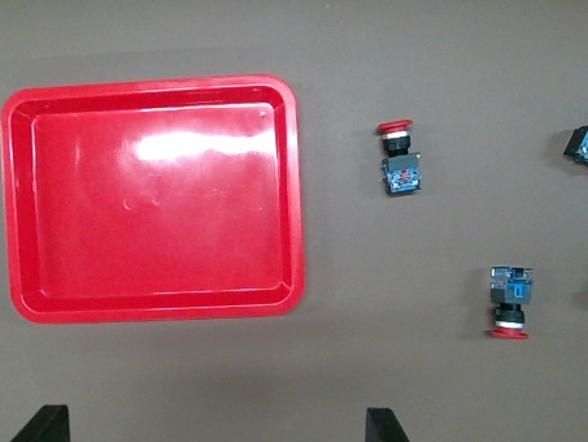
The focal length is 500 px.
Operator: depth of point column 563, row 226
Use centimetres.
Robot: Roughly 59.6 centimetres
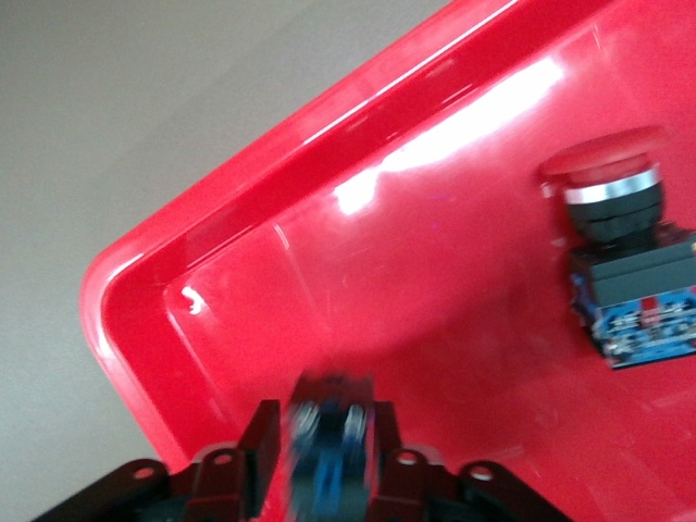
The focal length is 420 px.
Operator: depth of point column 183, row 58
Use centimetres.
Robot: Roughly 18.4 centimetres
